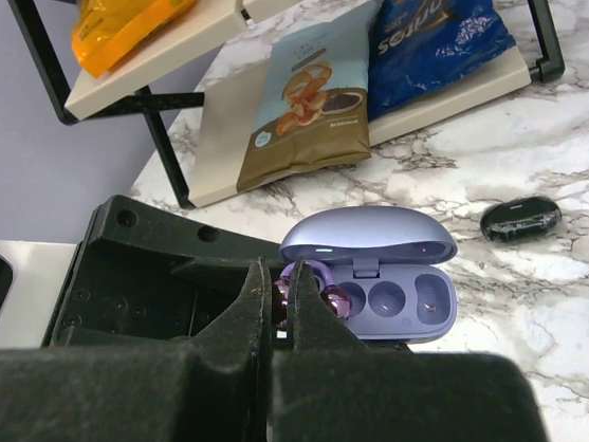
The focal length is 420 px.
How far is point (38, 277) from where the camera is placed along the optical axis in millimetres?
163

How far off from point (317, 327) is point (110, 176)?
752 mm

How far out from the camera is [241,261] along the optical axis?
169 millimetres

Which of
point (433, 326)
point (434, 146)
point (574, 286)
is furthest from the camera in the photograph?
point (434, 146)

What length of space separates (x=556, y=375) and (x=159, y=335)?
1.017ft

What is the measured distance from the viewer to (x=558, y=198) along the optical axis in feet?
1.248

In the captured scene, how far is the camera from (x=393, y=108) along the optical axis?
0.484 metres

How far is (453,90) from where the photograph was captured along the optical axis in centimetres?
45.7

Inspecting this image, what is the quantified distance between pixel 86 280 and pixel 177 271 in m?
0.035

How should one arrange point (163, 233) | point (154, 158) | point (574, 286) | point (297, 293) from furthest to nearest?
point (154, 158) > point (574, 286) > point (163, 233) > point (297, 293)

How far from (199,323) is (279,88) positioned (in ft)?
1.567

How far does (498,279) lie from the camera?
14.72 inches

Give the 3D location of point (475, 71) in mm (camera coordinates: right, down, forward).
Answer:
(200, -165, 451)

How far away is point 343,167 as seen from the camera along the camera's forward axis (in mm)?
530

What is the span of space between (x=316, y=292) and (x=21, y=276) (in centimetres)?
11.9

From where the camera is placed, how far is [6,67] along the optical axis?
0.603 meters

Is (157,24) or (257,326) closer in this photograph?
(257,326)

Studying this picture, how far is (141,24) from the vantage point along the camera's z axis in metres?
0.402

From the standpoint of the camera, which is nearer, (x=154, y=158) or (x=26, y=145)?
(x=26, y=145)

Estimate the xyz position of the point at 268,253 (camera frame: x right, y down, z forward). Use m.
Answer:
(-0.011, 0.013, 0.173)

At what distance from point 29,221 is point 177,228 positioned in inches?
24.54

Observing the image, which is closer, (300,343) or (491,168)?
(300,343)

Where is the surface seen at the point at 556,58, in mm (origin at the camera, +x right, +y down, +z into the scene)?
(272, -169, 420)
